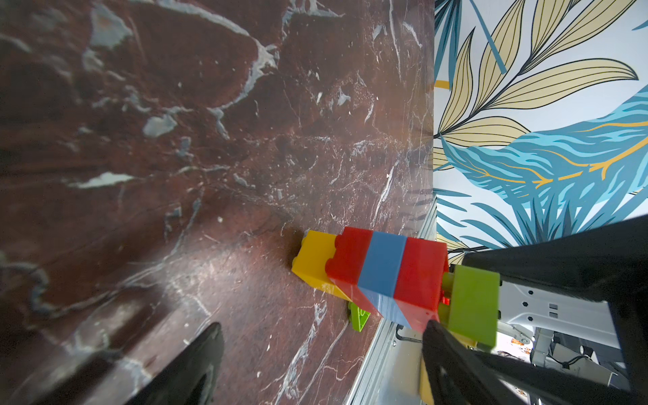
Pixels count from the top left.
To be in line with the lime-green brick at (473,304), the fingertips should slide 2.8 in right.
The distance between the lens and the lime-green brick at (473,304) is 4.2 in.
